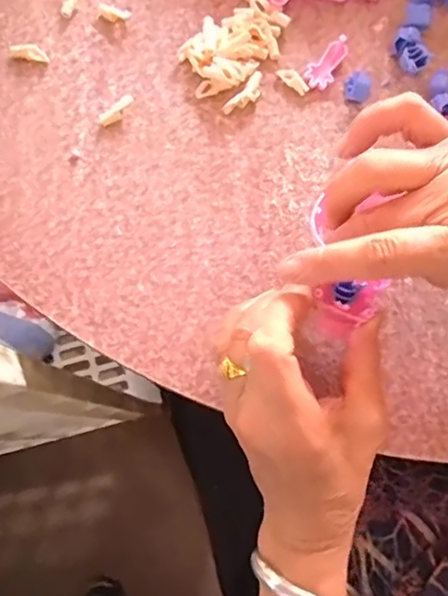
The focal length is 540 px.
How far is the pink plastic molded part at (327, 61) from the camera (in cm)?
37.1
